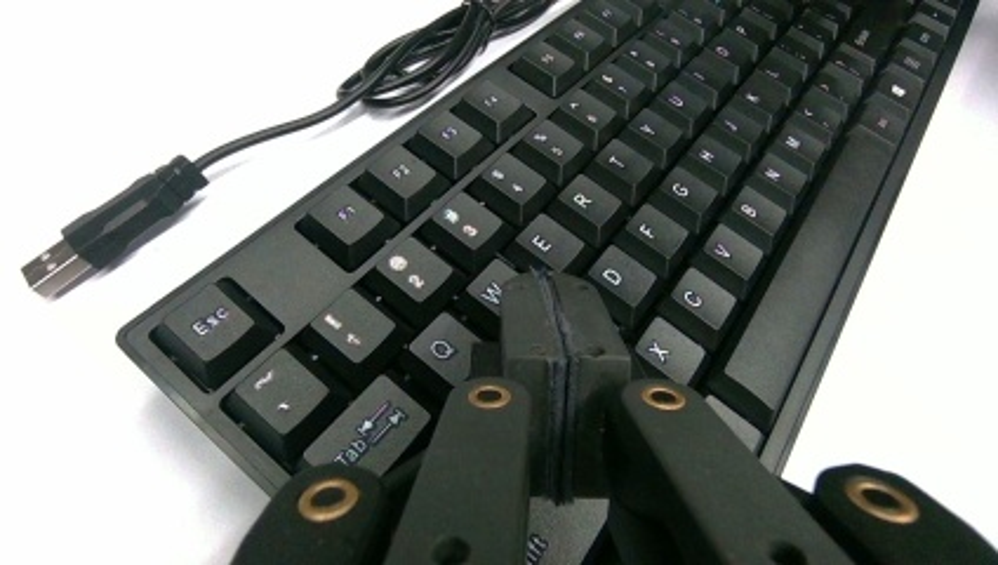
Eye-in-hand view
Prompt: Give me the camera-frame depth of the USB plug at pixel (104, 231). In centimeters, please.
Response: approximately 12.4 cm

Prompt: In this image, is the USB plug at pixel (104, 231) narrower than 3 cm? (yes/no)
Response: yes

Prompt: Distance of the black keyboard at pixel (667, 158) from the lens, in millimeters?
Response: approximately 152 mm

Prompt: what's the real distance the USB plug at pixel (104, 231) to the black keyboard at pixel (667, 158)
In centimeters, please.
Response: approximately 15.2 cm

